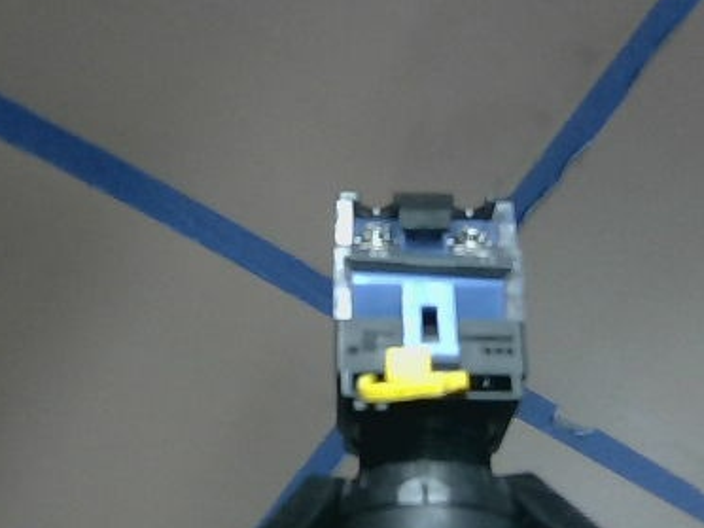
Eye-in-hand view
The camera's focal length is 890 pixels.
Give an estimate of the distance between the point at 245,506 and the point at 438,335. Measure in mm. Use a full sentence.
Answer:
Going straight from the point at 245,506 to the point at 438,335 covers 143 mm.
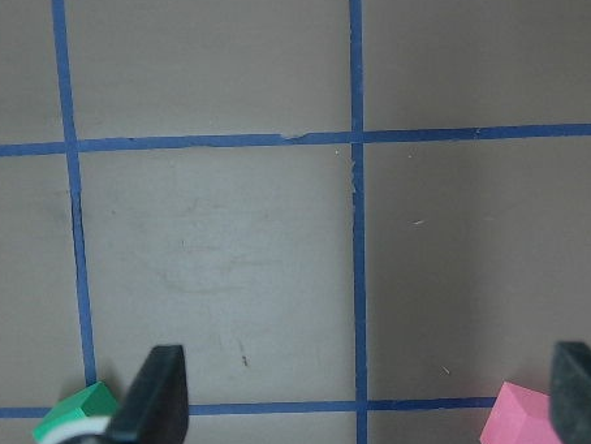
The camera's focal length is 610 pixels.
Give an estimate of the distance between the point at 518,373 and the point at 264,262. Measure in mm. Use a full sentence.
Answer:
Going straight from the point at 518,373 to the point at 264,262 covers 241 mm.
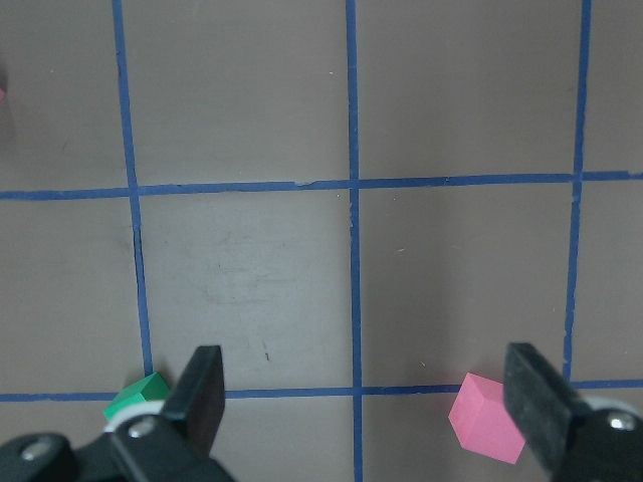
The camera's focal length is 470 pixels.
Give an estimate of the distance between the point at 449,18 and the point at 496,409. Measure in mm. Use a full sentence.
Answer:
Going straight from the point at 449,18 to the point at 496,409 covers 400 mm.
